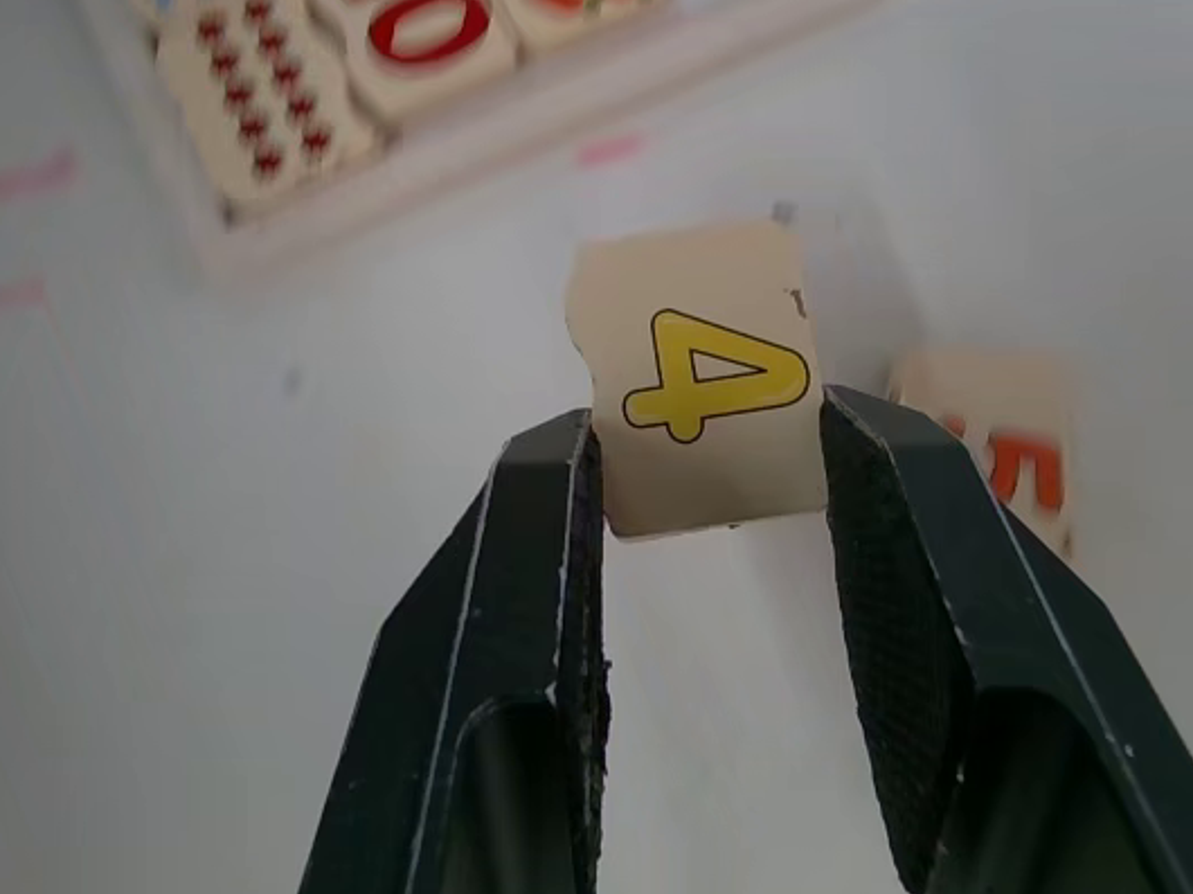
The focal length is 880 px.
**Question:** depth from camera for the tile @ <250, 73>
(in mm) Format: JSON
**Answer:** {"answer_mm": 147}

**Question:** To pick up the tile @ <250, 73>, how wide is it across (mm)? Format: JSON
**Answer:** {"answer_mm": 27}

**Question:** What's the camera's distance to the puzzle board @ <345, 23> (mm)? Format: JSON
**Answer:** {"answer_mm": 150}

